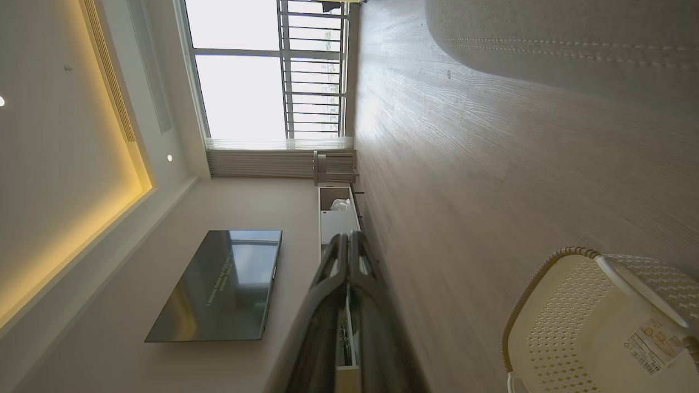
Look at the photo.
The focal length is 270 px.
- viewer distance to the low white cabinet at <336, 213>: 2.39 m.
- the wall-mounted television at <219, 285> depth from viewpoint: 2.09 m.
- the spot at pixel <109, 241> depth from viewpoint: 2.42 m.
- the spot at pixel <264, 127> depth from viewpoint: 3.73 m.
